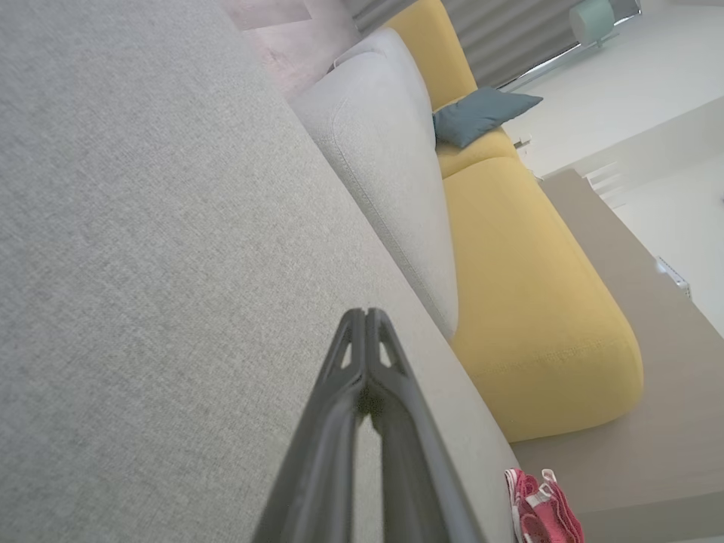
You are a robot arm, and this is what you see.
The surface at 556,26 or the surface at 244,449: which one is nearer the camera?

the surface at 244,449

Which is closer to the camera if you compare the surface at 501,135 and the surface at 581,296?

the surface at 581,296

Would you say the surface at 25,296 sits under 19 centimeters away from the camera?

yes

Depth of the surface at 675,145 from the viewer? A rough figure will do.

170 centimeters

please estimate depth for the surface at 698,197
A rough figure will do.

156 centimeters

